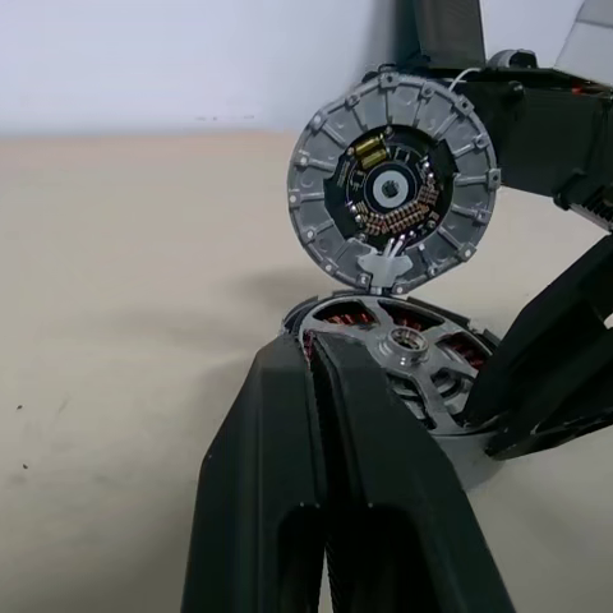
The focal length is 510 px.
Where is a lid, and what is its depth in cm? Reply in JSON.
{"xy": [395, 178], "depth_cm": 16.2}
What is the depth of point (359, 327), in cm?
15.6
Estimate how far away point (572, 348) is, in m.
0.14
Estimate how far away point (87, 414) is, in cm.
19.1
